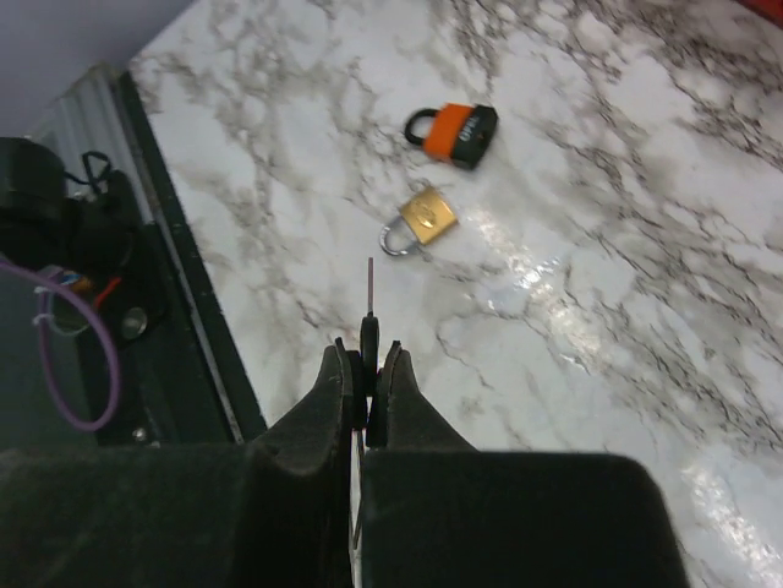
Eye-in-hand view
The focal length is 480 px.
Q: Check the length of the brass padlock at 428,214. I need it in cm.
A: The longest side of the brass padlock at 428,214 is approximately 5.8cm.
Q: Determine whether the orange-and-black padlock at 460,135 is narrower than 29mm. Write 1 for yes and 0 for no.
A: 0
